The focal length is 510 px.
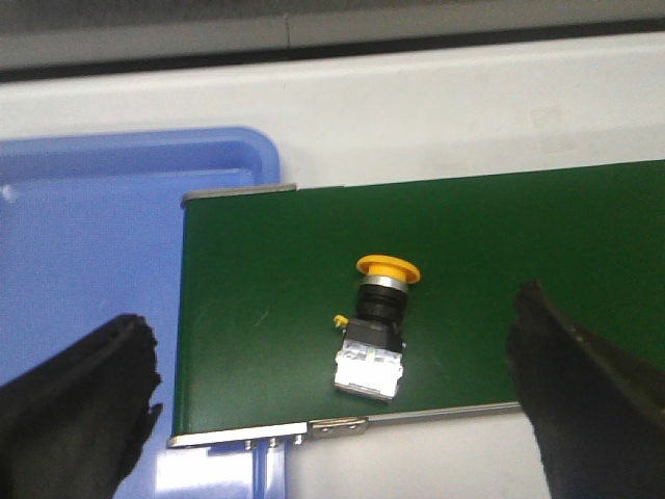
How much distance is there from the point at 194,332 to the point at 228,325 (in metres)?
0.020

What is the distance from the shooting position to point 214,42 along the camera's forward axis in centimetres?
44.2

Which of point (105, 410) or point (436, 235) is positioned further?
point (436, 235)

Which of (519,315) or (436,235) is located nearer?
(519,315)

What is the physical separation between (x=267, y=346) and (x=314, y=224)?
0.272 feet

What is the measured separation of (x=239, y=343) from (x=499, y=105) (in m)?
0.305

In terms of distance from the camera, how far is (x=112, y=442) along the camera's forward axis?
0.280 feet

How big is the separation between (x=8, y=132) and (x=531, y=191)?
1.355ft

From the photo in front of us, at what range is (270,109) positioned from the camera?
17.40 inches

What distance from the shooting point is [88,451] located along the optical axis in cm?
7.8

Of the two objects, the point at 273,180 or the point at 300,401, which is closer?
the point at 300,401

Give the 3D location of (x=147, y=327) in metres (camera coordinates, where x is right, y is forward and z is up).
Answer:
(-0.035, 0.097, -0.019)

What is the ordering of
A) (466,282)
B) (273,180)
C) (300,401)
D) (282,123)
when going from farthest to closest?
(282,123), (273,180), (466,282), (300,401)

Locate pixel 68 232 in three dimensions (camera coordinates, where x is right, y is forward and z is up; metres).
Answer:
(-0.205, 0.396, -0.005)

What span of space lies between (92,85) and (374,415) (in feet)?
1.197

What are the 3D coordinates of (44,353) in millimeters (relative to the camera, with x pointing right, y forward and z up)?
(-203, 360, -89)

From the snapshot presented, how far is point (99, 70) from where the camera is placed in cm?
45.7

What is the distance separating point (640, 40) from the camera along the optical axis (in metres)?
0.482

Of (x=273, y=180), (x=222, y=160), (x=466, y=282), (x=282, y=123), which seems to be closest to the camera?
(x=466, y=282)

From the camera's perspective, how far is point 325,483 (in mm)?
329

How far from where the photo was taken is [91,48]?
1.424 ft

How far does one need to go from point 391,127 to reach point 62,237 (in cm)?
27.8

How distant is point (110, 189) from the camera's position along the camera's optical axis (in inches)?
16.10
